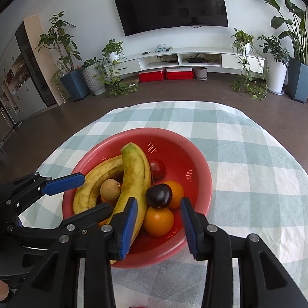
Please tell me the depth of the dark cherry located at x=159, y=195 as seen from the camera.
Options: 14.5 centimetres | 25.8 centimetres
14.5 centimetres
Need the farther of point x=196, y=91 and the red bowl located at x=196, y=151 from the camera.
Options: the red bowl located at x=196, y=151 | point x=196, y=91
point x=196, y=91
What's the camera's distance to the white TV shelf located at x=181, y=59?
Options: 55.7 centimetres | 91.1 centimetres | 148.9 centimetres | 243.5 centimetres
148.9 centimetres
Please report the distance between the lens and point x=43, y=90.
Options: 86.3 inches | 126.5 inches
86.3 inches
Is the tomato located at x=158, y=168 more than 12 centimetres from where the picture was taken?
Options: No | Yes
Yes
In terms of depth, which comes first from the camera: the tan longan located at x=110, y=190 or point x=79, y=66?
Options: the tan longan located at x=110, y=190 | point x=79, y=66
the tan longan located at x=110, y=190
